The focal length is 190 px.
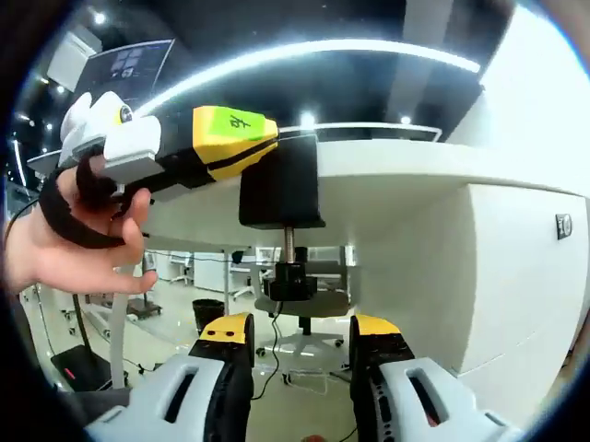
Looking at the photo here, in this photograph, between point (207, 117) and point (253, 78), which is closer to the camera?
point (207, 117)

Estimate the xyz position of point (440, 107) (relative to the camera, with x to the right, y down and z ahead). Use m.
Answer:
(2.331, -1.981, 2.291)

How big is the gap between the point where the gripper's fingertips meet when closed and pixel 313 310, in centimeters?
82.8

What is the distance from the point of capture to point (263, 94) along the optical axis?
94.59 inches

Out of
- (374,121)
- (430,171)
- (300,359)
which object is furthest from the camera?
(374,121)

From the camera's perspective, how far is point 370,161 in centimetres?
10.9

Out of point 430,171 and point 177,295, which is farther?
point 177,295

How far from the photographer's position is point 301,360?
3.010 ft

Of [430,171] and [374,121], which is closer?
[430,171]

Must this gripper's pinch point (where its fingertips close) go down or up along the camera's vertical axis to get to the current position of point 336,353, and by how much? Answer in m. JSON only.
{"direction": "down", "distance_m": 0.762}

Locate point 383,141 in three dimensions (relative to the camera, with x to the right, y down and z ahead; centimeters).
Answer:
(5.0, -5.1, 10.9)

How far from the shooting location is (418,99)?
2.288 m

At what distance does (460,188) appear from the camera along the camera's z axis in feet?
0.361

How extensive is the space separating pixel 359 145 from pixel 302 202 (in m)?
0.051

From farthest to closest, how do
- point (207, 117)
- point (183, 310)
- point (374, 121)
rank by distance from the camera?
point (374, 121) → point (183, 310) → point (207, 117)

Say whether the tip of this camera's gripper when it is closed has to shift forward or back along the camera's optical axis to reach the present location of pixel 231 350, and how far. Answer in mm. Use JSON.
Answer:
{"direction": "back", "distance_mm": 64}

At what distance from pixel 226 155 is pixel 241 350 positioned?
93 mm

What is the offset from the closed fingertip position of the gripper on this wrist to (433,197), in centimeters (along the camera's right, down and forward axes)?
(10.3, -7.7, 1.6)

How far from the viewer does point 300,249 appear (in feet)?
2.134

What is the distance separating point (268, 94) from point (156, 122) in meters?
3.034

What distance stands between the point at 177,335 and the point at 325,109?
3.474m

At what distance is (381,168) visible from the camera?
107 mm

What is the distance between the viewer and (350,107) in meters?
2.711

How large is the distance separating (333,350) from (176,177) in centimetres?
129.7

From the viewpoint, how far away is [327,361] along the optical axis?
2.991ft

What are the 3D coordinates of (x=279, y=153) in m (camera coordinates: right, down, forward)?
(-0.015, -0.042, 0.112)

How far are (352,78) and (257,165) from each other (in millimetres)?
2911
